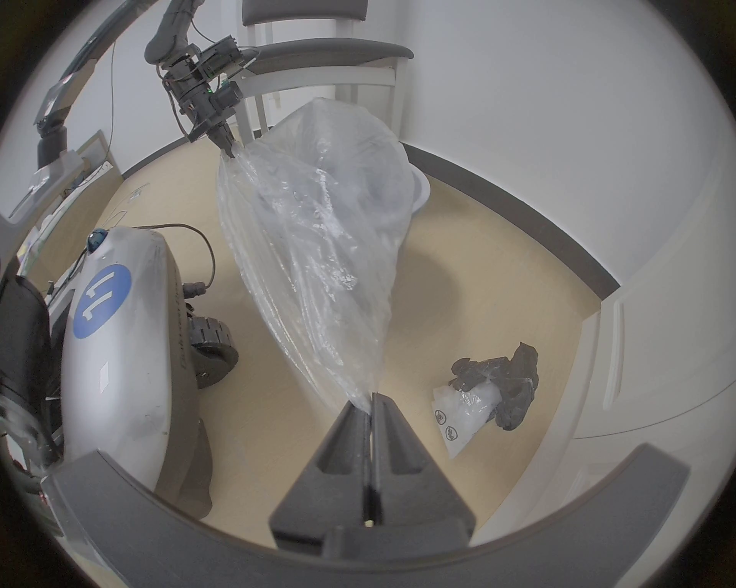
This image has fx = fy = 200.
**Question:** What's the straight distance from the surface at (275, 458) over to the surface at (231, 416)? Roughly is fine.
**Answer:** 4 inches

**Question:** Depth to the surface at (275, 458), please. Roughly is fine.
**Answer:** 9 inches

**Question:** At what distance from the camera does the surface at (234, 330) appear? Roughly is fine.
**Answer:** 14 inches

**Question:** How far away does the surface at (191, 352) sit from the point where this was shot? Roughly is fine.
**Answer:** 8 inches

